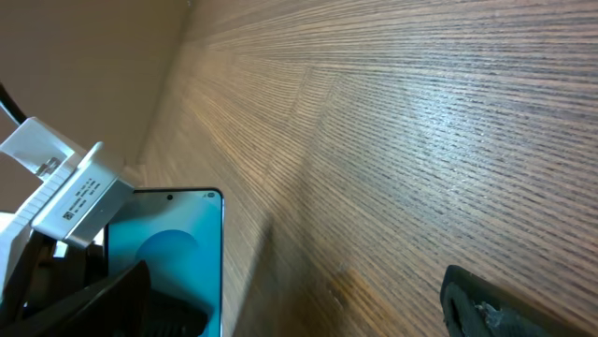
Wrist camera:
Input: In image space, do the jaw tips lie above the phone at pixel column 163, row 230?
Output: no
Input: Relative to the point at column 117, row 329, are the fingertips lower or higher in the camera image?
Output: higher
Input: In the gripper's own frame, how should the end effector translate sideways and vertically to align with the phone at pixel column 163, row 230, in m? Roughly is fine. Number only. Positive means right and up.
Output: -0.08, -0.03
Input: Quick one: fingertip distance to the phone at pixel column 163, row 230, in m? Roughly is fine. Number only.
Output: 0.11
